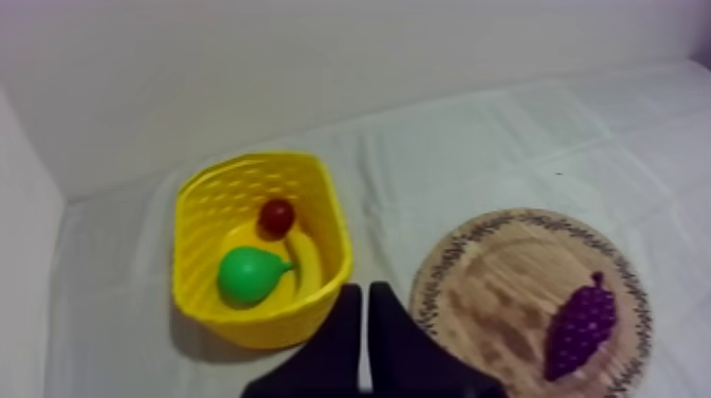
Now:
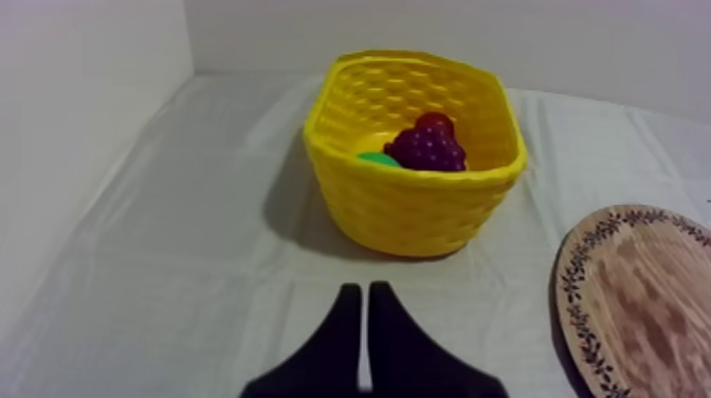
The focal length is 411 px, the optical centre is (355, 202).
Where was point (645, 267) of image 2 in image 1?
[496, 277]
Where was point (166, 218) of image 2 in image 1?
[104, 368]
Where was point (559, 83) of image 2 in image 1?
[388, 100]
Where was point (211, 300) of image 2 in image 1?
out of view
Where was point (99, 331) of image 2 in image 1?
out of view
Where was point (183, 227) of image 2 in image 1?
[120, 372]
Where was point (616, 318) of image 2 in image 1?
[473, 337]
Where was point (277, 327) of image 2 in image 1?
out of view
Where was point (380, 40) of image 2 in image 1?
[212, 124]
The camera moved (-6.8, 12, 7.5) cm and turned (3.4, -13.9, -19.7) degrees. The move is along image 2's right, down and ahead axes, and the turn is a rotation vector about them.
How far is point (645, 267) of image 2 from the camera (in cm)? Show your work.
Match in image 1: (496, 277)
Lens distortion: too large to triangulate
Depth: about 33.3 cm
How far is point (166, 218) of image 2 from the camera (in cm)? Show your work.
Match in image 1: (104, 368)
Lens distortion: too large to triangulate
Depth: about 41.2 cm
